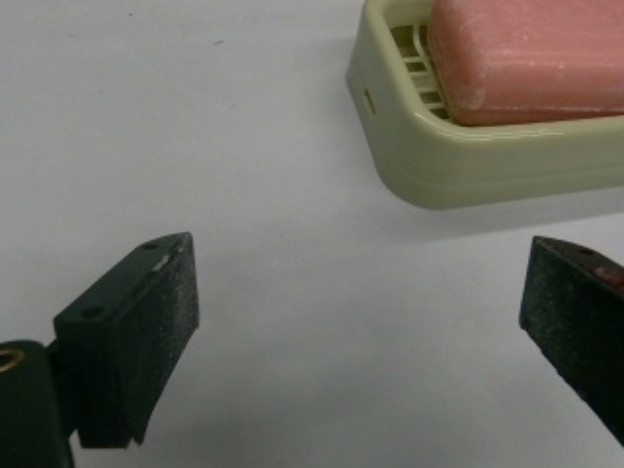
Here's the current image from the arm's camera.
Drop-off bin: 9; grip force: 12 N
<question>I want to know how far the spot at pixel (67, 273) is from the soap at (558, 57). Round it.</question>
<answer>7 inches</answer>
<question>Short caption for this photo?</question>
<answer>Bar of soap in a dish</answer>
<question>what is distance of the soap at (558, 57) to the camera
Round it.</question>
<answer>5 inches</answer>
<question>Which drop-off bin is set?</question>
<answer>Bin 9</answer>
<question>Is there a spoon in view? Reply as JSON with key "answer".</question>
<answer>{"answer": "no"}</answer>
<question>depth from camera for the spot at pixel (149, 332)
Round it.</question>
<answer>3 inches</answer>
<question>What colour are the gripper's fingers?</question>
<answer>The gripper's fingers are black.</answer>
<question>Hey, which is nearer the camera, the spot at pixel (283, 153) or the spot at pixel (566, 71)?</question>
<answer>the spot at pixel (566, 71)</answer>
